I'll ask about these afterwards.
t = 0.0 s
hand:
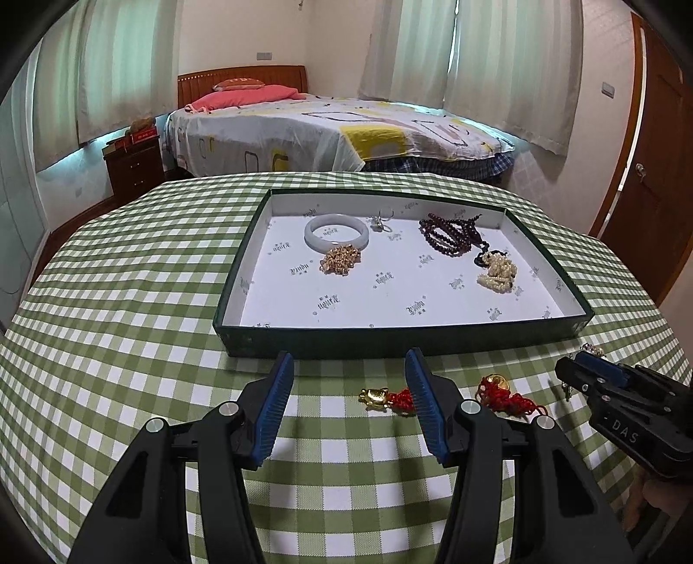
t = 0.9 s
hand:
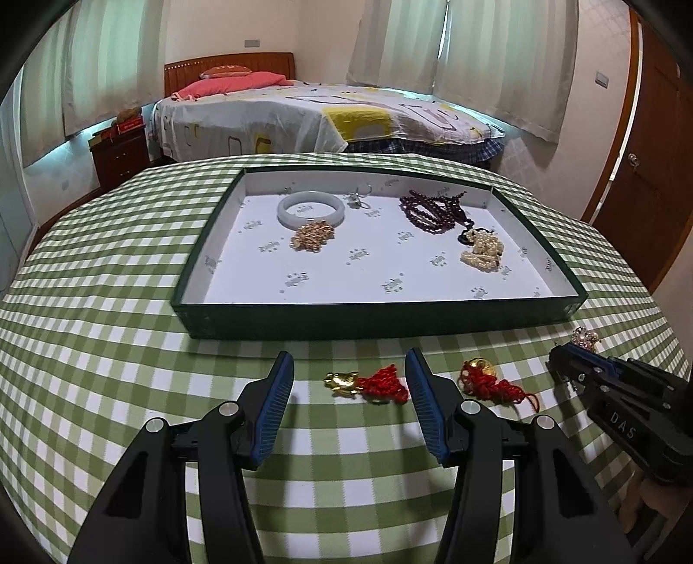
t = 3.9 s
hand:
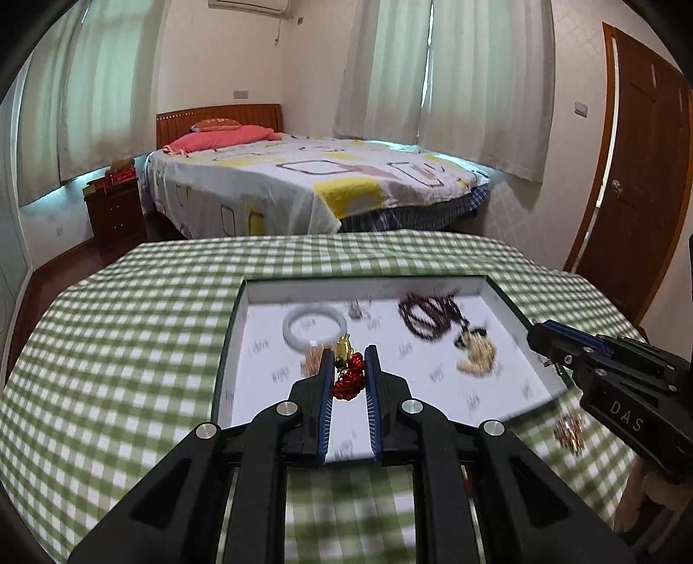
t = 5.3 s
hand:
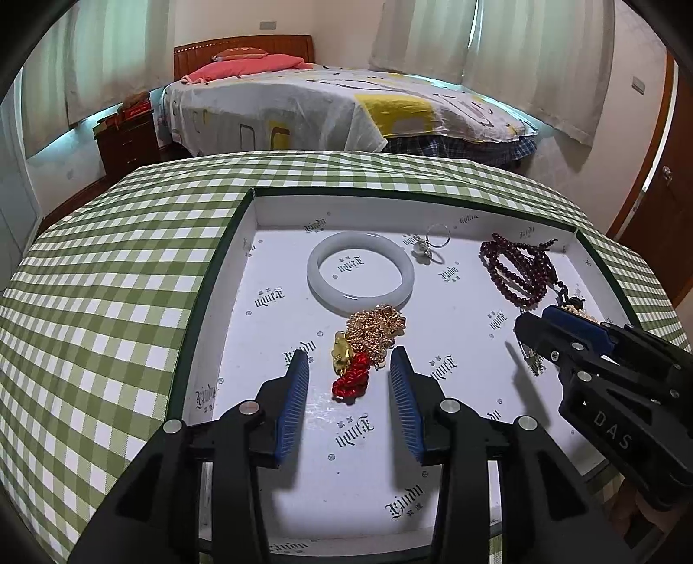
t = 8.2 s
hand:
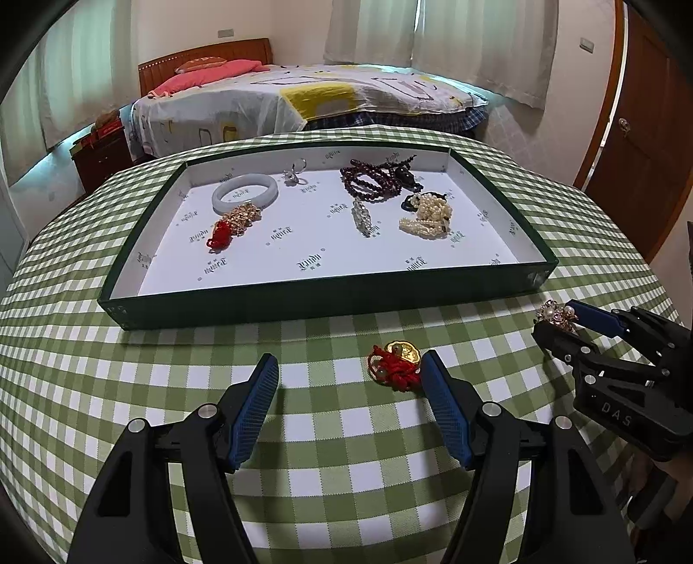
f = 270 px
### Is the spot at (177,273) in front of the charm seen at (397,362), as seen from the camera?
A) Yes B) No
B) No

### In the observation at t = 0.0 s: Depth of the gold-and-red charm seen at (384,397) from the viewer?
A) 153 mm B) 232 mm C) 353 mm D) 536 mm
A) 153 mm

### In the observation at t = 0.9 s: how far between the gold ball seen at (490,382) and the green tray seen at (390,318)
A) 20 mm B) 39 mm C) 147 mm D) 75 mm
D) 75 mm

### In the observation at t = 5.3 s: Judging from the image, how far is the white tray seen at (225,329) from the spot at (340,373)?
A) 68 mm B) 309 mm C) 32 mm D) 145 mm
A) 68 mm

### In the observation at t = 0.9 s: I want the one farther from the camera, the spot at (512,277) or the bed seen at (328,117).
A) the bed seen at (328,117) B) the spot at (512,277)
A) the bed seen at (328,117)

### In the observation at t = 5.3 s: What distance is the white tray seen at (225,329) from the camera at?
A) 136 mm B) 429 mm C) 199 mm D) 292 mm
A) 136 mm

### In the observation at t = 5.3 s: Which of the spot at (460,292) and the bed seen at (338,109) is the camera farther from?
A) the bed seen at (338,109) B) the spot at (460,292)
A) the bed seen at (338,109)

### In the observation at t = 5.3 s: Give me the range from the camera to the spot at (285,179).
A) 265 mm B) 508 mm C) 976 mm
A) 265 mm

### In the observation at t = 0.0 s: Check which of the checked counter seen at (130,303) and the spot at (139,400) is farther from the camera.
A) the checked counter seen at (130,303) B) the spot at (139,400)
A) the checked counter seen at (130,303)

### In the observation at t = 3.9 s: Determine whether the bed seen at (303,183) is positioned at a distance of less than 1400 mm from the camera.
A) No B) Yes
B) Yes

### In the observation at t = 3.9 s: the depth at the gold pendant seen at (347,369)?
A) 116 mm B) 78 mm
A) 116 mm

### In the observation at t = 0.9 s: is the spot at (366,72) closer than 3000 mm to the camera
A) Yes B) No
A) Yes

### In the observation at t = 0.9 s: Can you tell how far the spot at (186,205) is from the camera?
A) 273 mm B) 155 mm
A) 273 mm

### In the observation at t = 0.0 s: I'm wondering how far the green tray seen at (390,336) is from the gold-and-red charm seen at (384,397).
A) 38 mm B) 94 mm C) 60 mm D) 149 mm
A) 38 mm

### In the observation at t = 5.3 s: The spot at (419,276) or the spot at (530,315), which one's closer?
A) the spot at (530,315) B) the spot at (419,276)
A) the spot at (530,315)

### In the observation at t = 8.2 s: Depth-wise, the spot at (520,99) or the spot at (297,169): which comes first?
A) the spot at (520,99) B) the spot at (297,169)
B) the spot at (297,169)

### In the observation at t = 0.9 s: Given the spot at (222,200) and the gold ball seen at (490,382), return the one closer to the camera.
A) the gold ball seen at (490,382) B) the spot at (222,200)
A) the gold ball seen at (490,382)

